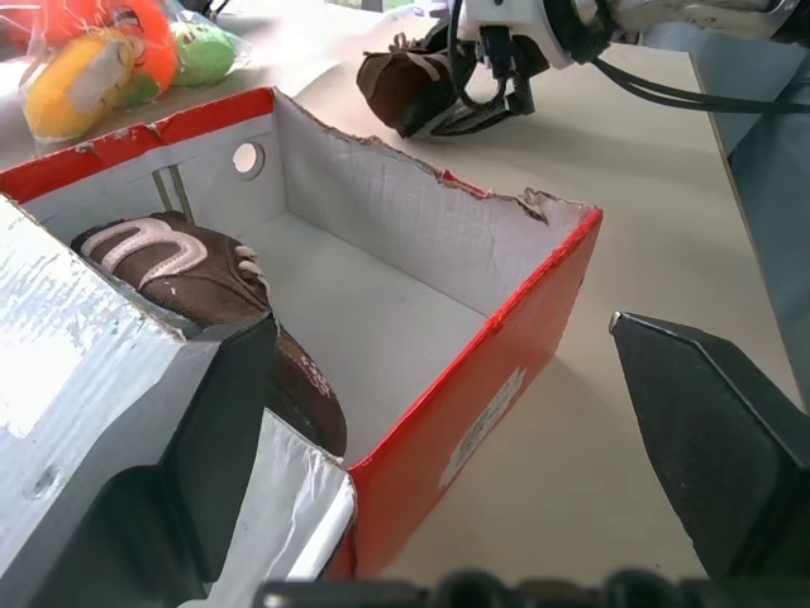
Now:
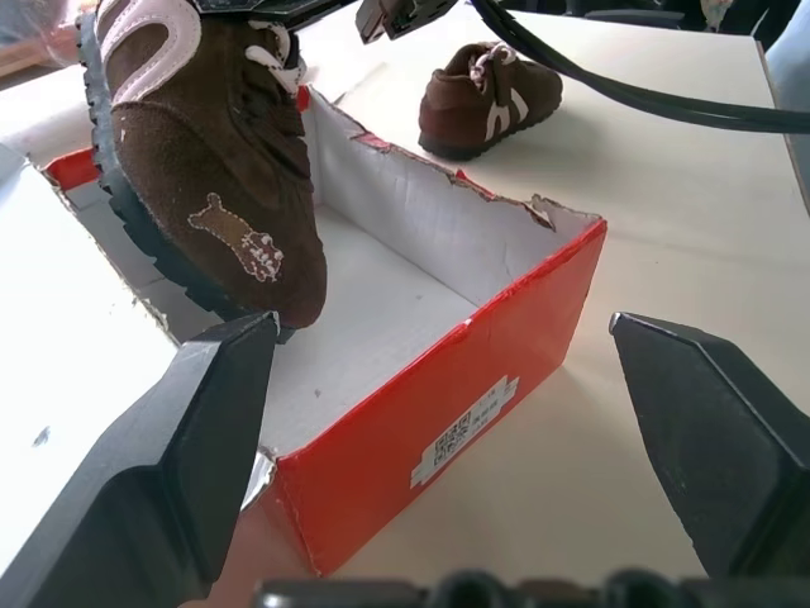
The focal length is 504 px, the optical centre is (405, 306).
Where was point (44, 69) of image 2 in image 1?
out of view
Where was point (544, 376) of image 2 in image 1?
[539, 367]
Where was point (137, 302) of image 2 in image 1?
[145, 317]
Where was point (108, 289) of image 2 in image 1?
[107, 308]
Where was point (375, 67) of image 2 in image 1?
[316, 73]
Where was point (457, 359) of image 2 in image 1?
[488, 354]
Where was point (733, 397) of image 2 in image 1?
on the gripper
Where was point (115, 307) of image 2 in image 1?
[120, 327]
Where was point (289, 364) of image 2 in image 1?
hidden
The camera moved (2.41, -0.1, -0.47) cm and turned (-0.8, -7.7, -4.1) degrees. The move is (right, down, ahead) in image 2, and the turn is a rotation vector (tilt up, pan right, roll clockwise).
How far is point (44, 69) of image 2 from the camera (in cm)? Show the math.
Same point in image 1: out of view, so can't triangulate
Estimated depth ≈ 41.9 cm
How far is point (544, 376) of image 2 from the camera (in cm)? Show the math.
Same point in image 1: (539, 367)
Lens distortion: small
Without the rotation = (539, 367) rotated by (0.8, 7.7, 4.1) degrees = (610, 375)
Disparity in x = 610 - 544 = 66 px
Pixels from centre = 610 - 405 = 205 px
Depth = (focal length · move right - pixels from centre · move ahead) / disparity = (504 · 2.41 - 205 · (-0.47)) / 66 = (1214.64 - (-96.35)) / 66 = 1310.99 / 66 = 19.9 cm
